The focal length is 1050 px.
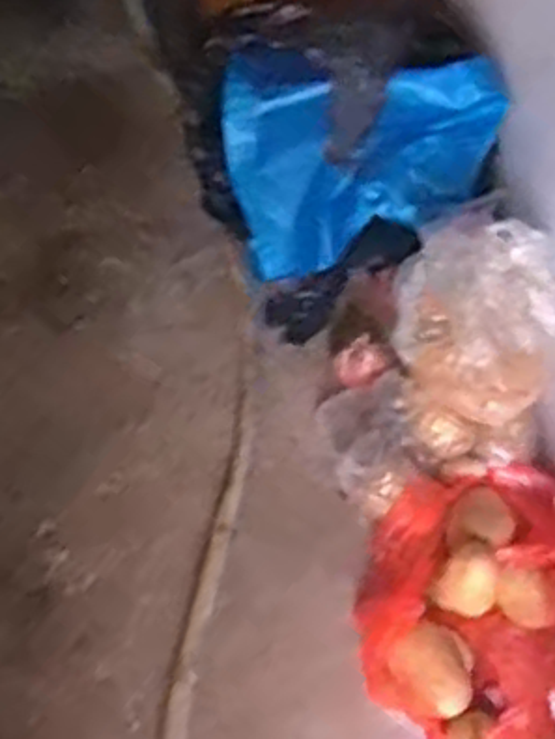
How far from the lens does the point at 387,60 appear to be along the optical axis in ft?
4.071

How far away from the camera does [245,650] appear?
1276 millimetres

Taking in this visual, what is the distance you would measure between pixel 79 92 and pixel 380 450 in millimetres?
711

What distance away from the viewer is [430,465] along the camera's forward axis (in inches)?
49.91

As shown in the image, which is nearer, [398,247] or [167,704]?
[167,704]

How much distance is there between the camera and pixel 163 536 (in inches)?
50.60

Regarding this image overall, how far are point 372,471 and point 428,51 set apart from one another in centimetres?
51.5

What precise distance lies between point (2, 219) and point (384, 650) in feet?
2.502

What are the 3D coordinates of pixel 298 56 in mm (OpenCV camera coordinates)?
(25, -380, 1249)

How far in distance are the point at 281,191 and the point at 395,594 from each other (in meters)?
0.523

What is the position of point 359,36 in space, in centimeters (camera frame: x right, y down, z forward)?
(9.9, -40.1, 123.3)

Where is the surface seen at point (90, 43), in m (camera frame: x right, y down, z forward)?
(-0.281, -0.490, 1.560)

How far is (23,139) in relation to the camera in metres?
1.531

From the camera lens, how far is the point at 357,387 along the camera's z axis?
52.79 inches

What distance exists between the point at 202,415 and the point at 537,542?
439 millimetres

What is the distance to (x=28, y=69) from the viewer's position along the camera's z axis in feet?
5.098

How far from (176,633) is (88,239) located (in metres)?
0.539

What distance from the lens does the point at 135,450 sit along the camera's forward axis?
131.5 centimetres

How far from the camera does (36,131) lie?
1.533 metres

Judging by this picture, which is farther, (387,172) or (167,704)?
(387,172)

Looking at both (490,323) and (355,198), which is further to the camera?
(355,198)
